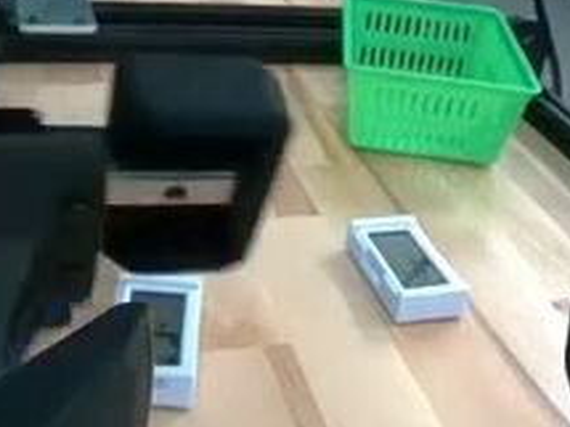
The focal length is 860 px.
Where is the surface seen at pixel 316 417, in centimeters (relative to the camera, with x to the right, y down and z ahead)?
(1.2, 7.7, 32.4)

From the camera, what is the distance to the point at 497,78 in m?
0.554

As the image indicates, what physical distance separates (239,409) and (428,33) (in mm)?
369

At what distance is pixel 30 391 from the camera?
8.0cm

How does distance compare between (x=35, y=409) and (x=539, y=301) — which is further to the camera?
(x=539, y=301)

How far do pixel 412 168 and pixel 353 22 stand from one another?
13.3 centimetres

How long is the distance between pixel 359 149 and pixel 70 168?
361 millimetres

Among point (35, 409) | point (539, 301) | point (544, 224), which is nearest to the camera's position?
point (35, 409)

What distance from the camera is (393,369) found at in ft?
1.157

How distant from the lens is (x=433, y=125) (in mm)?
506

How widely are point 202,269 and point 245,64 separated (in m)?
0.057

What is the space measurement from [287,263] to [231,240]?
0.194m

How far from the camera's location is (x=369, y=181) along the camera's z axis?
0.488 metres

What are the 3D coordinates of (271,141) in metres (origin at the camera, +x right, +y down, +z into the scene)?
(-0.003, -0.016, 0.191)

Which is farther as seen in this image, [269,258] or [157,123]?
[269,258]

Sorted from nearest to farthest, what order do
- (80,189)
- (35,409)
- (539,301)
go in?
(35,409), (80,189), (539,301)

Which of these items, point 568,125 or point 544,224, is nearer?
point 544,224

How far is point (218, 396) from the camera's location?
12.91 inches

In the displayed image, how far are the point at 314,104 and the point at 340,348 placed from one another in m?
0.246

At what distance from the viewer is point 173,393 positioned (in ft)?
1.038

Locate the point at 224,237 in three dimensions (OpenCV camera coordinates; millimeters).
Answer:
(-15, 6, 220)

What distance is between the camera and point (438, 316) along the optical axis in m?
0.383

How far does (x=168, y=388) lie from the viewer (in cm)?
31.5
